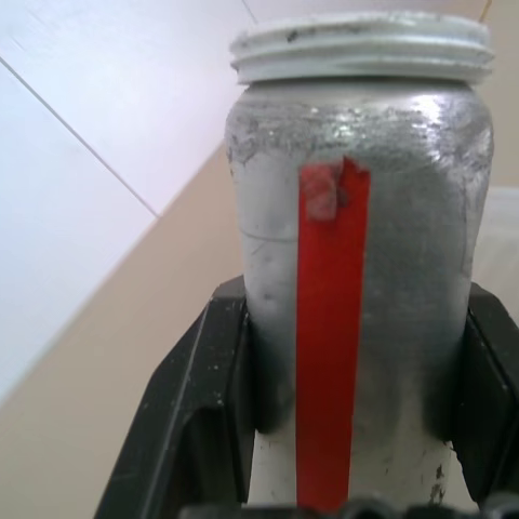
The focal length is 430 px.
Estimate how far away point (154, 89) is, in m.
0.604
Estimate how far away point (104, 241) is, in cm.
54.5
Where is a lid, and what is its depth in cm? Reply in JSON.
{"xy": [348, 43], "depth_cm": 5.7}
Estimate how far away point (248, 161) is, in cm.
6.5
